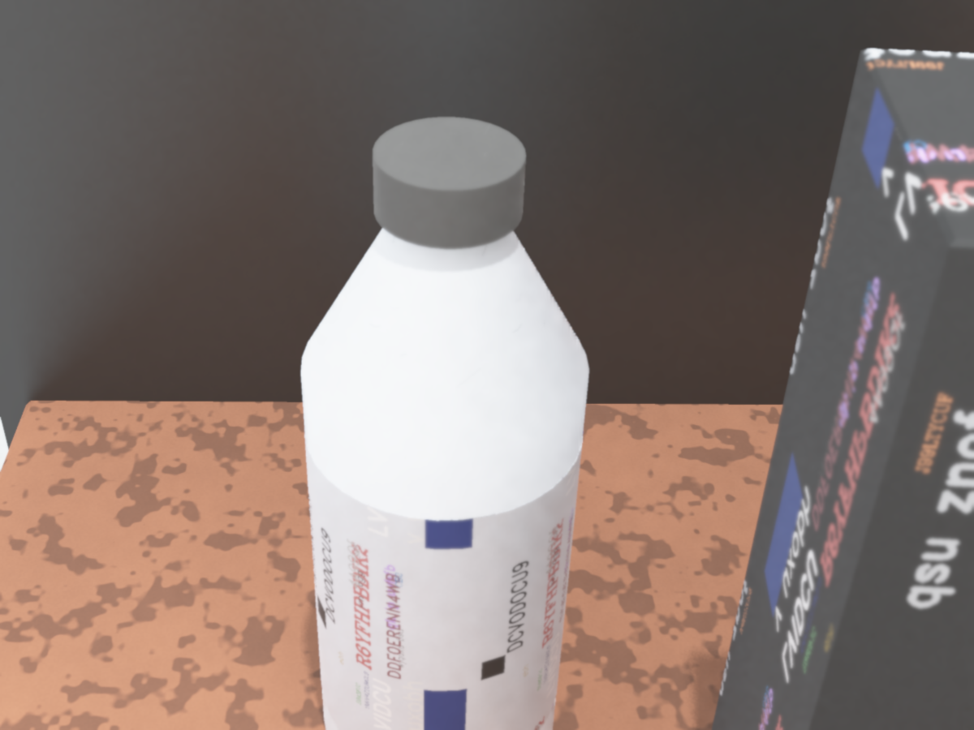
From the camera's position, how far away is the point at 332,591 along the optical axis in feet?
1.002

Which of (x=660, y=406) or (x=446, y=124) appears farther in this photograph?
(x=660, y=406)

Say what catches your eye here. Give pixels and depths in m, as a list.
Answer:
- bottle [443,450]: 0.264 m

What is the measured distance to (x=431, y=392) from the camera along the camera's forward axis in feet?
0.860

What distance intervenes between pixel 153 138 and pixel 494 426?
0.189 metres

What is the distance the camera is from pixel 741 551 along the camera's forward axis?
1.357 ft

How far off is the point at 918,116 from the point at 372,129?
0.229 metres

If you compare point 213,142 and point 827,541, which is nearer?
point 827,541

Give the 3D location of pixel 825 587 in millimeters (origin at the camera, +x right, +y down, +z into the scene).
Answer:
(58, 38, 224)

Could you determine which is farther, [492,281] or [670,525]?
[670,525]

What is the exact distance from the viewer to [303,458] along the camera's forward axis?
442mm

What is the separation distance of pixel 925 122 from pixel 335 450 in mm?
136

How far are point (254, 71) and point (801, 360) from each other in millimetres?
207

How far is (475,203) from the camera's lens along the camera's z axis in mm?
248

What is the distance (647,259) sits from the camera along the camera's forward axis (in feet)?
1.422

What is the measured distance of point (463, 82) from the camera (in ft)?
1.288

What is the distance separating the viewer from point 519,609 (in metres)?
0.300

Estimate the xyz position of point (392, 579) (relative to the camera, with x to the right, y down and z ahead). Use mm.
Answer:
(-21, 47, 288)
